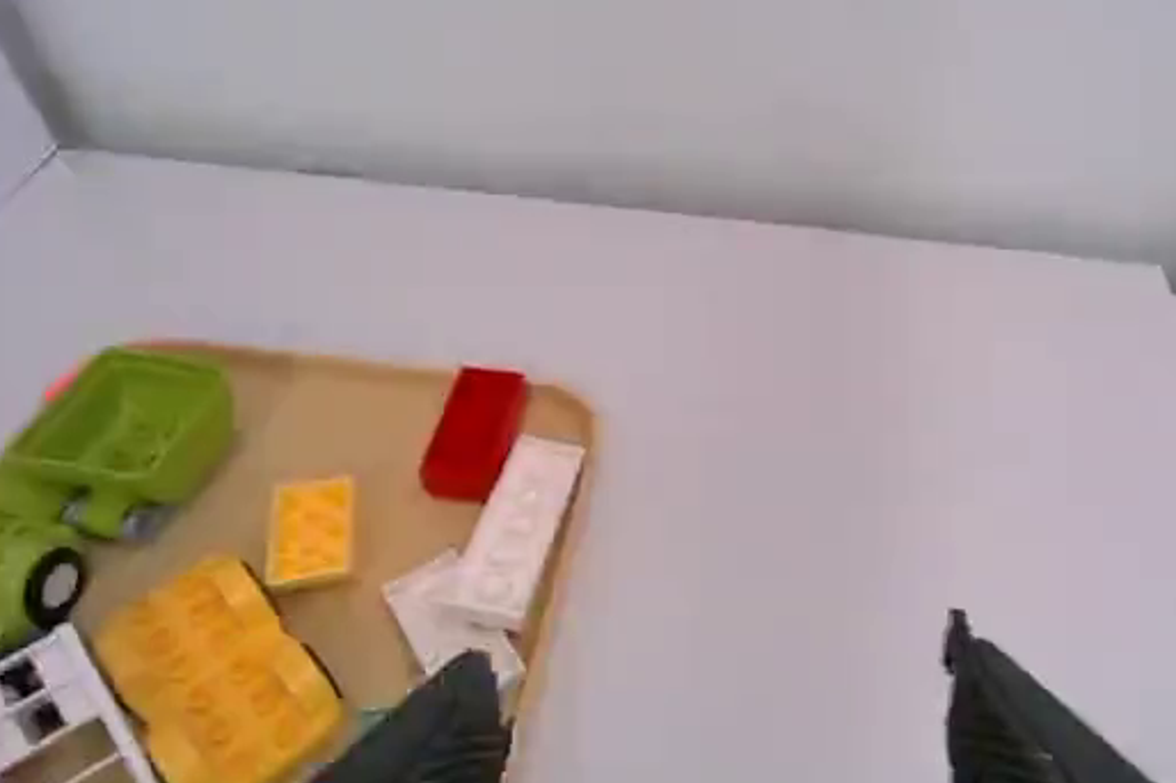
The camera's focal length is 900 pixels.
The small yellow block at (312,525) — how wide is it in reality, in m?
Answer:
Around 0.033 m across.
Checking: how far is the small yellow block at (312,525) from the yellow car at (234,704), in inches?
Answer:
It comes to 3.1 in.
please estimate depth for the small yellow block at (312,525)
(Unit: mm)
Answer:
Depth: 377 mm.
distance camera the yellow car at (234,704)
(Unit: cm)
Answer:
32.2 cm or so.
